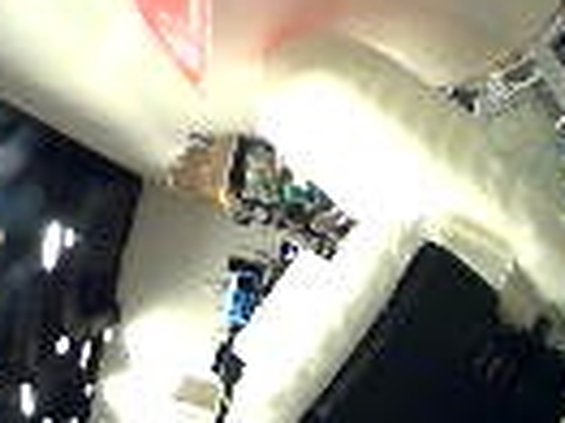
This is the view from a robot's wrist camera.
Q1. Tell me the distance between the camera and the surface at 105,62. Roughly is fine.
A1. 1.6m

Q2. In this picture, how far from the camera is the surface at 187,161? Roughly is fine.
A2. 2.5m

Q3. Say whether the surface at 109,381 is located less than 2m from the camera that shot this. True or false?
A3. false

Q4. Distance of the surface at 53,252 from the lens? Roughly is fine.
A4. 3.6m

